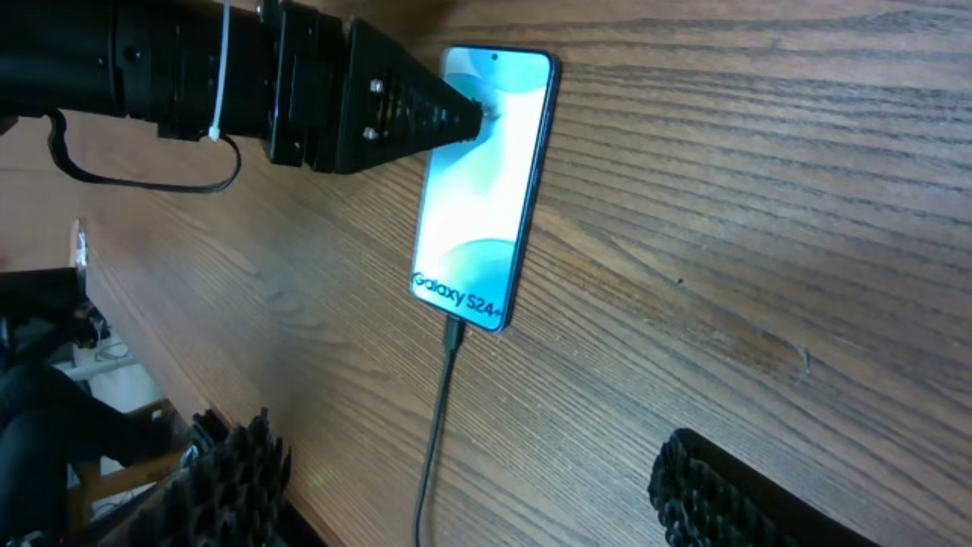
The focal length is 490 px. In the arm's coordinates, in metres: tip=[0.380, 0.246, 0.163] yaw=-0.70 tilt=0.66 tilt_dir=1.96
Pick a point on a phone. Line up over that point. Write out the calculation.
Phone: at (483, 169)
Going straight down, the gripper lands at: (688, 303)
Offset right in the image ~ -0.114 m
Offset up in the image ~ 0.066 m
Image right, in the arm's axes = (cos(yaw), sin(yaw)) = (cos(-0.70), sin(-0.70)) = (0.765, -0.644)
Image up, in the arm's axes = (-sin(yaw), cos(yaw)) = (0.644, 0.765)
Move = offset right * image right + offset up * image up = -0.114 * (0.765, -0.644) + 0.066 * (0.644, 0.765) = (-0.045, 0.124) m
Target = tip + move = (0.380, 0.246) + (-0.045, 0.124) = (0.335, 0.370) m
Length of the move = sqrt((-0.045)**2 + 0.124**2) = 0.132 m
Lined up before the move (within 0.02 m)? 0.132 >= 0.02, so no
